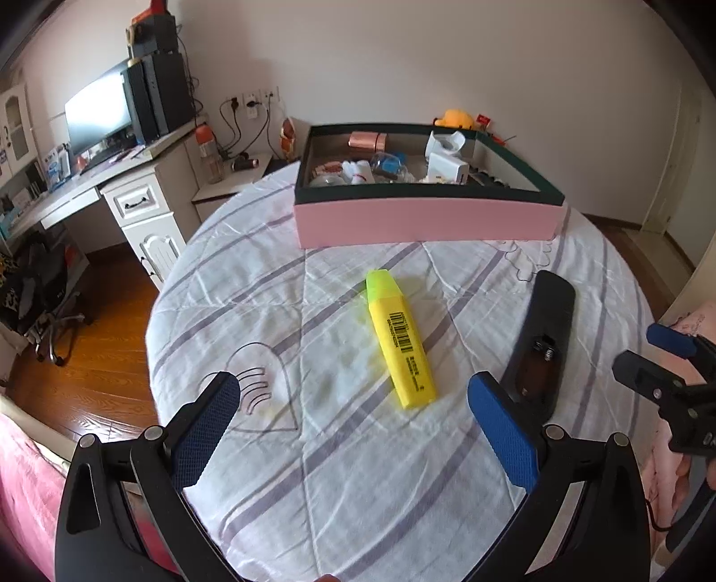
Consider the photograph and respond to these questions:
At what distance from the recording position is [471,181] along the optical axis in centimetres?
32.2

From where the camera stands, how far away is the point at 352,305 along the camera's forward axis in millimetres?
200

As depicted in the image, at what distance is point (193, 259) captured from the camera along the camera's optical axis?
24.2 centimetres

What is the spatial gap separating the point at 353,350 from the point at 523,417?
0.386ft

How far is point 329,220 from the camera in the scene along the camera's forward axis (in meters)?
0.229

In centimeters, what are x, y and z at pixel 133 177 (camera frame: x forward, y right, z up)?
(67.0, -76.0, 40.7)

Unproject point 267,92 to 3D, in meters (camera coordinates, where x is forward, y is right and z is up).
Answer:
(0.977, -0.383, 0.929)

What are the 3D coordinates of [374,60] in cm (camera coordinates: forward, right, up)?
(91.2, 10.5, 105.8)

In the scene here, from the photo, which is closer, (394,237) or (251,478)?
(251,478)

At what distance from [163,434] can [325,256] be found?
7.69 inches

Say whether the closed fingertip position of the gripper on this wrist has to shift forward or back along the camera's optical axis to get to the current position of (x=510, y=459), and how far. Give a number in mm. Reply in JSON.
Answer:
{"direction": "back", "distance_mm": 65}

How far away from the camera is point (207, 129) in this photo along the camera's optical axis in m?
0.841

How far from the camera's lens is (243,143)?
3.730 feet

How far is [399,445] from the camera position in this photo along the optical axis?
132 millimetres

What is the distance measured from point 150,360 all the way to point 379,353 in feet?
0.593

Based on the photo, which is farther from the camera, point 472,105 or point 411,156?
point 472,105

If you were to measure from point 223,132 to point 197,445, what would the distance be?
4.674 ft

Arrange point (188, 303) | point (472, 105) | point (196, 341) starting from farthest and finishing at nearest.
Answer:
point (472, 105), point (188, 303), point (196, 341)

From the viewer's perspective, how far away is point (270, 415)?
0.475 ft

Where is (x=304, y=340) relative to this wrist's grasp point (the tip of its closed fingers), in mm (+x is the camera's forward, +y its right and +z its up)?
(49, -31, 4)

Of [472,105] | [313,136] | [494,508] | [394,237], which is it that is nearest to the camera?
[494,508]

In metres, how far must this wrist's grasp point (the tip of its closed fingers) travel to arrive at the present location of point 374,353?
0.045

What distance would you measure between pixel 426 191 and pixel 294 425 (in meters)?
0.202

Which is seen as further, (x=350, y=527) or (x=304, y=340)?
(x=304, y=340)

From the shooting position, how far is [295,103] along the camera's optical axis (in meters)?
1.040

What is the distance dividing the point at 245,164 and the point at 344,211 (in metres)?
1.081

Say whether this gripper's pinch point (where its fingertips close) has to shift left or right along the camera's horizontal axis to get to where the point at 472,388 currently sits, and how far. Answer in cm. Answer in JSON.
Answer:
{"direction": "right", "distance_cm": 5.1}
